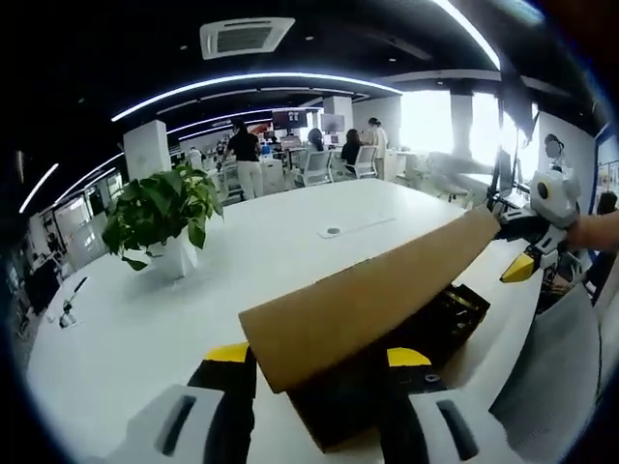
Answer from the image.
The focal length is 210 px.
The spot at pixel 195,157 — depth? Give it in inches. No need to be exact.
Roughly 164 in.

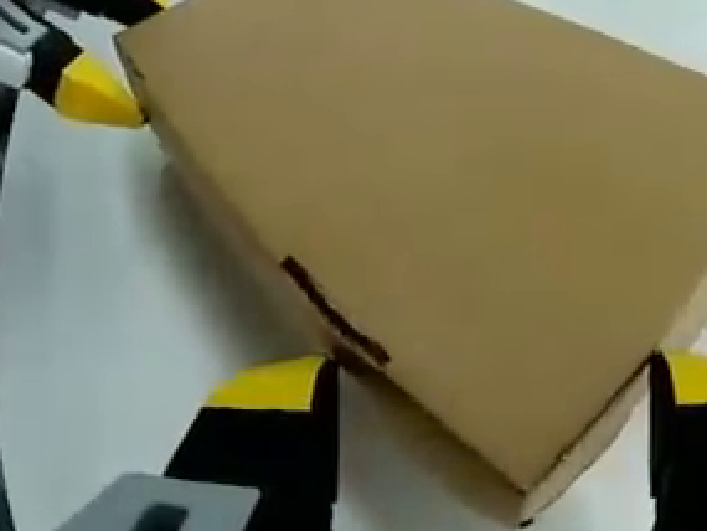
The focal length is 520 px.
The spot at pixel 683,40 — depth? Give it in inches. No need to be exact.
Roughly 12 in.

